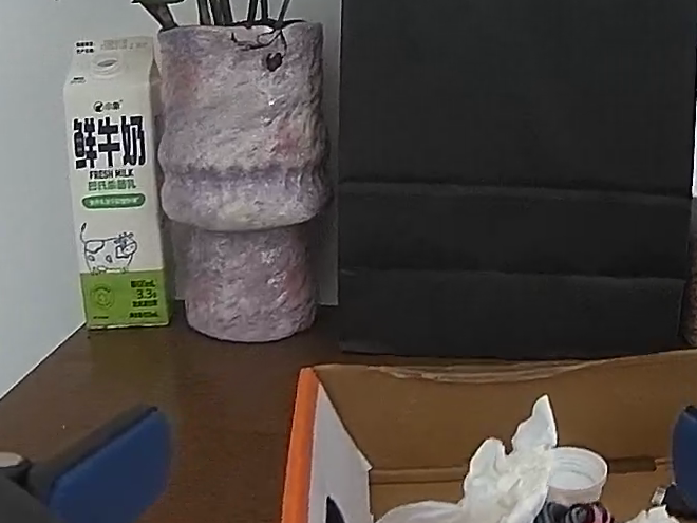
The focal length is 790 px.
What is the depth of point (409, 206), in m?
0.561
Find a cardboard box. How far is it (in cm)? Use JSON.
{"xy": [378, 436], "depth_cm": 40.5}
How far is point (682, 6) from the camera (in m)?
0.507
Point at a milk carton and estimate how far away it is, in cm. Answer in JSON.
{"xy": [109, 93], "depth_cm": 57.1}
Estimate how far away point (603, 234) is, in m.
0.553
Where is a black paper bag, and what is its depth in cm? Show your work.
Pixel: (520, 51)
Endpoints: (342, 67), (696, 77)
Apparent span = sqrt((696 - 342)^2 + (77 - 67)^2) = 354 px
Physical span: about 24.7 cm
Distance = focal length * physical span / apparent span = 790 * 24.7 / 354 = 55.1 cm
